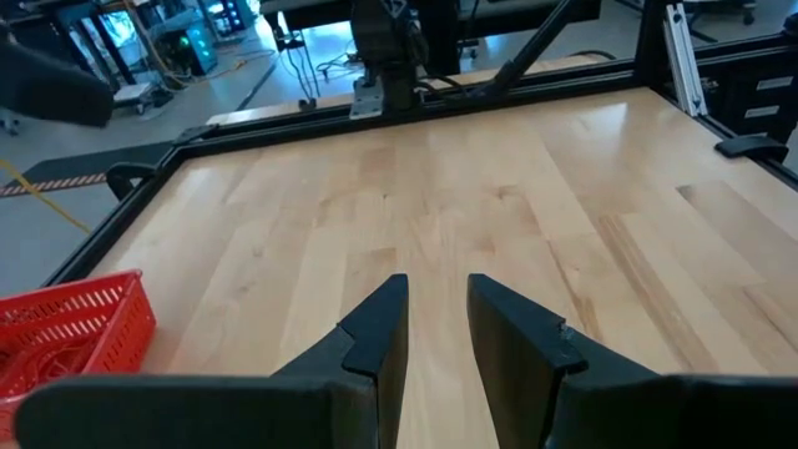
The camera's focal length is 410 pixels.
> what's the forward distance to the red basket at column 79, row 324 from the fingertips along the gripper's axis
(Unit: inches) Use a full sentence.
The gripper's remaining advance to be level with the red basket at column 79, row 324 is 8.1 inches.
> Which way is the red basket at column 79, row 324 from the fingertips, left or right, and how far (inches)? Use a full sentence.
The TCP must translate sideways to align with the red basket at column 79, row 324, by 11.7 inches left.
> The red basket at column 79, row 324 relative to the end effector axis, up/down, as seen from the wrist camera (inches)? Use a full sentence.
The vertical component of the red basket at column 79, row 324's offset from the gripper axis, in the wrist image, is 5.7 inches down.
